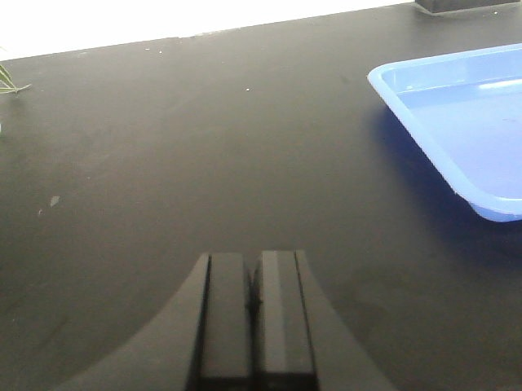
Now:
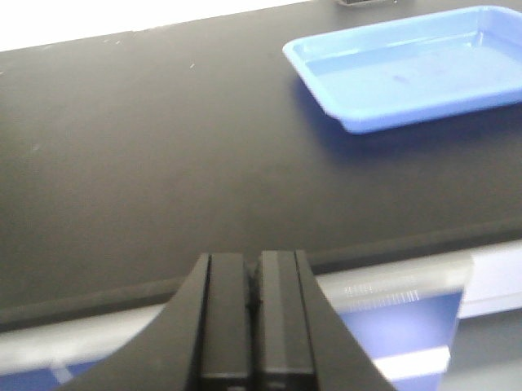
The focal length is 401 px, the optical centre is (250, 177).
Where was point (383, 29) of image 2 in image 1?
[499, 54]
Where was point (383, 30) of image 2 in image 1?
[499, 55]
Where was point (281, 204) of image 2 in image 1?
[398, 350]
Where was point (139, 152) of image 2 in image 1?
[184, 220]
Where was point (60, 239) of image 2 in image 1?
[73, 369]
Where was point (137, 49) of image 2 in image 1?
[182, 61]
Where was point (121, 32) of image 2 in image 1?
[165, 39]
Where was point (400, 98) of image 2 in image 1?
out of view
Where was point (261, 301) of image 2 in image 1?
on the gripper
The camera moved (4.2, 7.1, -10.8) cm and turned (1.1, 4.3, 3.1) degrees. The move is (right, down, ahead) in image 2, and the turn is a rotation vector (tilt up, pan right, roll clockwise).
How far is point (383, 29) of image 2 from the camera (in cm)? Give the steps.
In image 1: (499, 54)
Lens distortion: small
With the camera's turn undone = (499, 54) rotated by (-1.1, -4.3, -3.1) degrees = (451, 55)
Disparity in x = 451 − 383 = 68 px
Pixels from centre = 451 − 250 = 201 px
Depth = (focal length × move right − pixels from centre × move ahead) / disparity = (401 × 4.2 − 201 × (-10.8)) / 68 = (1684.2 − (-2170.8)) / 68 = 3855 / 68 = 56.7 cm
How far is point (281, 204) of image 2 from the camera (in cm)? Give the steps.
In image 1: (398, 350)
Lens distortion: small
With the camera's turn undone = (398, 350) rotated by (-1.1, -4.3, -3.1) degrees = (375, 347)
Disparity in y = 347 − 204 = 143 px
Pixels from centre = 347 − 177 = 170 px
Depth = (focal length × move down − pixels from centre × move ahead) / disparity = (401 × 7.1 − 170 × (-10.8)) / 143 = (2847.1 − (-1836)) / 143 = 4683.1 / 143 = 32.7 cm
